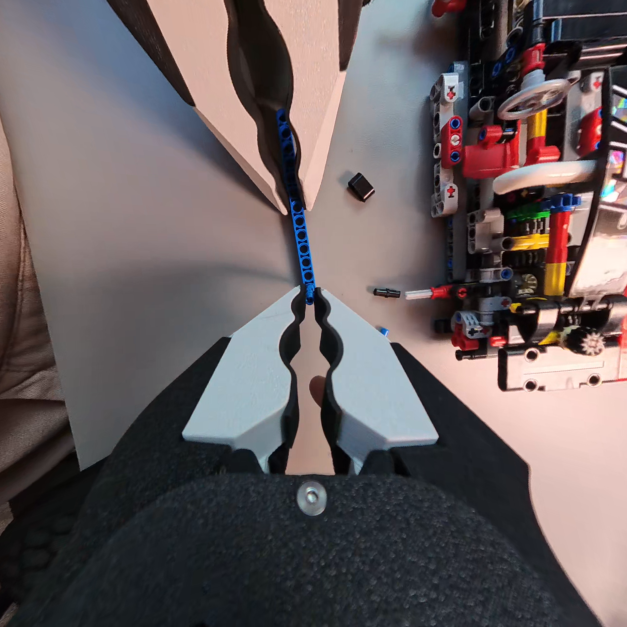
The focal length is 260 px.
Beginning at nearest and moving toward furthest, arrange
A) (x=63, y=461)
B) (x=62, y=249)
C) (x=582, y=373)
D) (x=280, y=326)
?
(x=280, y=326)
(x=582, y=373)
(x=62, y=249)
(x=63, y=461)

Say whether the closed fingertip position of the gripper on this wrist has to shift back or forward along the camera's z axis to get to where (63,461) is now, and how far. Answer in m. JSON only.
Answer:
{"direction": "forward", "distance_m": 0.078}

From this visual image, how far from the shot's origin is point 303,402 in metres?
0.180

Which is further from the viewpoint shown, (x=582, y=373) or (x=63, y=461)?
(x=63, y=461)

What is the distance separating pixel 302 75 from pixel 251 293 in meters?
0.108

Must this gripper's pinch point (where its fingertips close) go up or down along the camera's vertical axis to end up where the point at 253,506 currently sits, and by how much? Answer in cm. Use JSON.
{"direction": "down", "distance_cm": 5.0}

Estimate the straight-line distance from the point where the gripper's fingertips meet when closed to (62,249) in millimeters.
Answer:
152

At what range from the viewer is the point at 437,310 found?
17.4 cm

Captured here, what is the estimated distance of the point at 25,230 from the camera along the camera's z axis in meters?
0.155

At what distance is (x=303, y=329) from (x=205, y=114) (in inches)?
4.69

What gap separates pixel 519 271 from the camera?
0.157 metres

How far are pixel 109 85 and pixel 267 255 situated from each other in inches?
4.90

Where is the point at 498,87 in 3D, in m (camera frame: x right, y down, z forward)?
(0.093, -0.114, 0.133)

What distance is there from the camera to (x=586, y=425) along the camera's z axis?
0.192 metres

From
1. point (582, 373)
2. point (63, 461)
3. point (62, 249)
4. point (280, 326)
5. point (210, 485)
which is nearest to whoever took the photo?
point (210, 485)

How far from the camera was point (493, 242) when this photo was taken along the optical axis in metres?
0.146

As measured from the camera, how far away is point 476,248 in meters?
0.149

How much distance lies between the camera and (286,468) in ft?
0.613

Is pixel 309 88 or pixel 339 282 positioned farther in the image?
pixel 339 282

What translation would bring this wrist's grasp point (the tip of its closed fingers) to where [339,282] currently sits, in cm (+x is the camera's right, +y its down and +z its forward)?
(1.7, -0.5, 1.6)

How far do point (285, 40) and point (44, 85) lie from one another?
0.486ft

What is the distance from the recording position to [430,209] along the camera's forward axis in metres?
0.164

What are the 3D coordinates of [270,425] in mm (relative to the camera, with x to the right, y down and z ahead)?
(-11, 29, 67)

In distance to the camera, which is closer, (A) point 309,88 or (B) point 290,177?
(A) point 309,88

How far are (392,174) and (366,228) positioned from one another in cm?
3.5

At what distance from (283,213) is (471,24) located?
0.136 meters

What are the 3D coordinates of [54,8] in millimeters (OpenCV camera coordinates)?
(-136, -160, 138)
